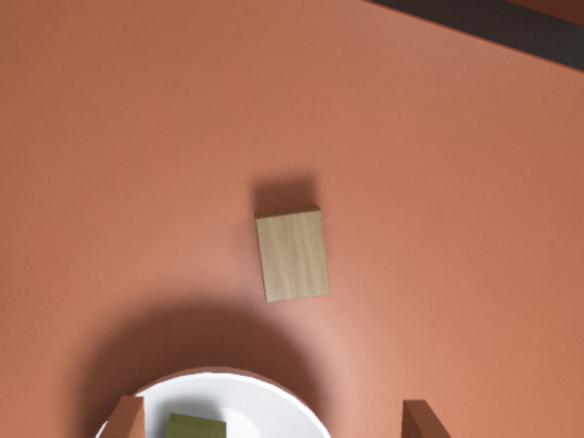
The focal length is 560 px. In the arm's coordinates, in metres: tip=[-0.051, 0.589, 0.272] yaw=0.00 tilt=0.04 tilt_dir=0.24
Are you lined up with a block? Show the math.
Block: pixel (292, 252)
Going straight down, the gripper lands at: (245, 220)
Error right in the image ~ 0.032 m
Error up in the image ~ -0.016 m
Image right, in the arm's axes = (cos(yaw), sin(yaw)) = (cos(0.00), sin(0.00)) = (1.000, 0.000)
Image up, in the arm's axes = (-sin(yaw), cos(yaw)) = (0.000, 1.000)
Move = error right * image right + error up * image up = 0.032 * (1.000, 0.000) + (-0.016) * (0.000, 1.000) = (0.032, -0.016) m
Target = tip + move = (-0.051, 0.589) + (0.032, -0.016) = (-0.019, 0.573) m
Distance to move = sqrt(0.032**2 + (-0.016)**2) = 0.036 m
Lined up (within 0.02 m)? 0.036 >= 0.02, so no
